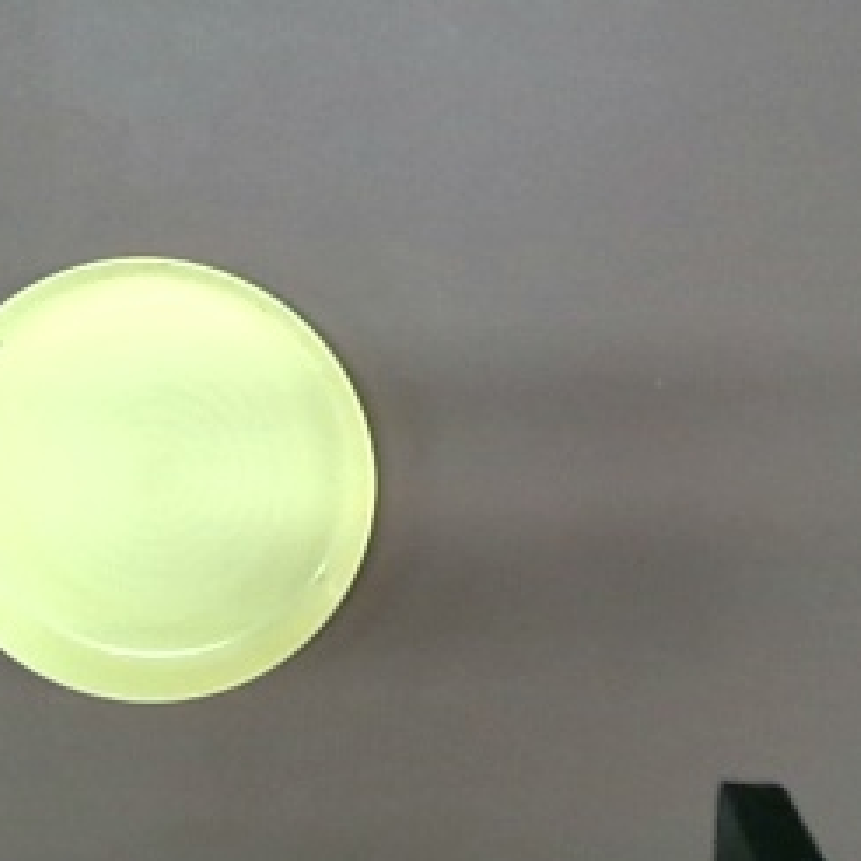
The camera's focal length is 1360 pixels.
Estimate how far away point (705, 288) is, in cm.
56.1
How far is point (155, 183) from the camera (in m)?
0.55
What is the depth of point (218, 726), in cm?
58.2
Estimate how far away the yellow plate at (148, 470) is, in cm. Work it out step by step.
Actual size ≈ 18.3 cm
Opposite edges: (147, 260), (147, 698)
Apparent size = 698 − 260 = 438 px
Distance = focal length × actual size ÷ apparent size = 1360 × 18.3 ÷ 438 = 56.8 cm
